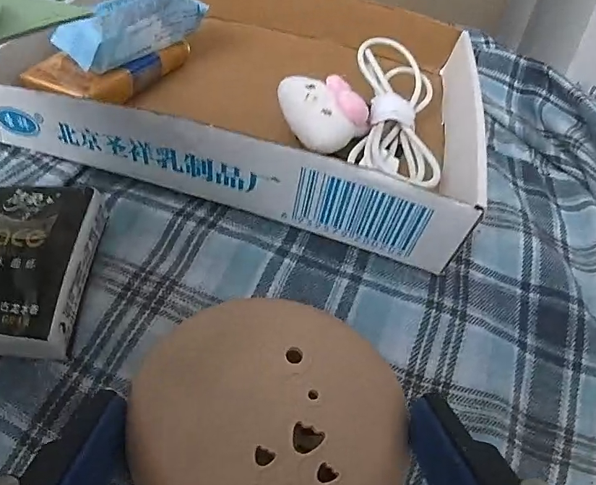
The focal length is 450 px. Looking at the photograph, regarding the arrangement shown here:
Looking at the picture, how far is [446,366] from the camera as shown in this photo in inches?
5.80

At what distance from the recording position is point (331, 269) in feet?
0.549

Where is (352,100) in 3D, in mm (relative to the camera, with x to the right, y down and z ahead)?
(26, -66, 199)

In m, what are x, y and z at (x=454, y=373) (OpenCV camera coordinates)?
(0.056, 0.045, 0.145)

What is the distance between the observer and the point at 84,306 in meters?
0.142

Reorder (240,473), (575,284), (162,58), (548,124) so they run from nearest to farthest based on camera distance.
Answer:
(240,473)
(575,284)
(162,58)
(548,124)

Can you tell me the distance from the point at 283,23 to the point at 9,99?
195 mm

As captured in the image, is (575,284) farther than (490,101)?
No

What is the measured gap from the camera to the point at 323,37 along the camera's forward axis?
0.948ft

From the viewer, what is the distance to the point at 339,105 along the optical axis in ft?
0.649

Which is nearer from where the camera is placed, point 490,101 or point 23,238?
point 23,238

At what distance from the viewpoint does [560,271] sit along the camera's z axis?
0.183 m

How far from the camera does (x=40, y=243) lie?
0.131 m

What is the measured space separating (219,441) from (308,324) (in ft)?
0.133

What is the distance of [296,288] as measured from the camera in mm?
159

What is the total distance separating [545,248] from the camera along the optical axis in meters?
0.190

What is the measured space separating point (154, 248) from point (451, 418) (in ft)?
0.392

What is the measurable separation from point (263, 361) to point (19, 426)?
0.083 metres

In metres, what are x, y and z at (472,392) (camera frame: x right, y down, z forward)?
(0.062, 0.051, 0.141)

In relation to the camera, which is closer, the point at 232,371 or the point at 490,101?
the point at 232,371

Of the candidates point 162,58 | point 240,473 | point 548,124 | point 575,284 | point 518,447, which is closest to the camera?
point 240,473

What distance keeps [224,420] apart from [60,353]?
0.061 metres

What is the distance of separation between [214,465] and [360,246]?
105 millimetres
